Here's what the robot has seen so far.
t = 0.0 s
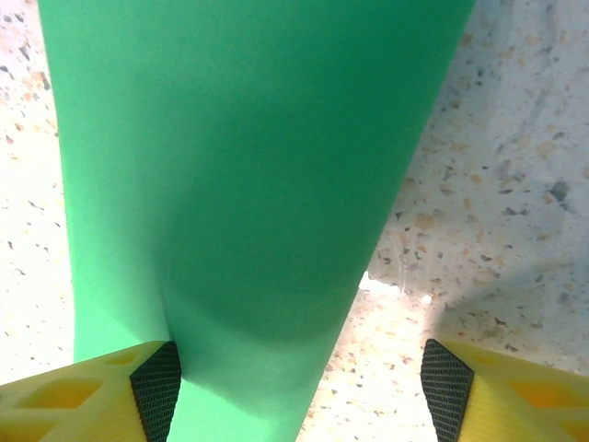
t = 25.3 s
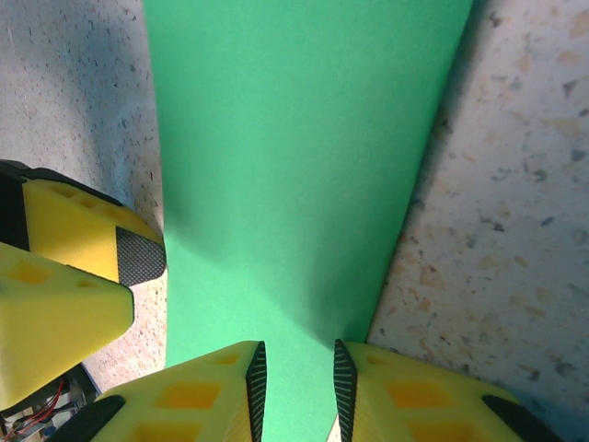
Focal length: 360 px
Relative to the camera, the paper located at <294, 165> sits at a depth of 3.5 inches.
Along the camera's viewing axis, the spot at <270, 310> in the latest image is 4.3 inches out.
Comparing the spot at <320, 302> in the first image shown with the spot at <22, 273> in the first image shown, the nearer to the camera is the spot at <320, 302> in the first image shown.
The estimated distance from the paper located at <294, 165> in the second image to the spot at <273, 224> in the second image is 0.7 inches.
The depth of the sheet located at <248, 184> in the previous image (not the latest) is 3.4 inches.
